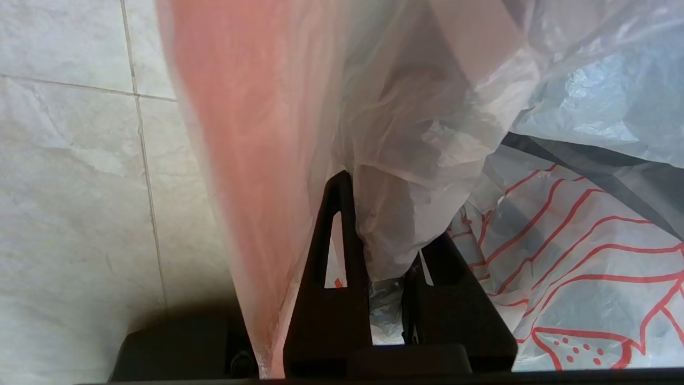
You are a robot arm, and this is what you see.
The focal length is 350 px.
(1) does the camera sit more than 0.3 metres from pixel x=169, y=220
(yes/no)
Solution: Yes
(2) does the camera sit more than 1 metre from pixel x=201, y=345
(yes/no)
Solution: No
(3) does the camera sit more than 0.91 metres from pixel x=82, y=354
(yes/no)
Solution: No
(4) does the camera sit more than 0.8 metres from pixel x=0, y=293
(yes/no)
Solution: No
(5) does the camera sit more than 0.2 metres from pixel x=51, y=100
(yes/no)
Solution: Yes
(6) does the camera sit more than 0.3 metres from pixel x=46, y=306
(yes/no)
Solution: Yes
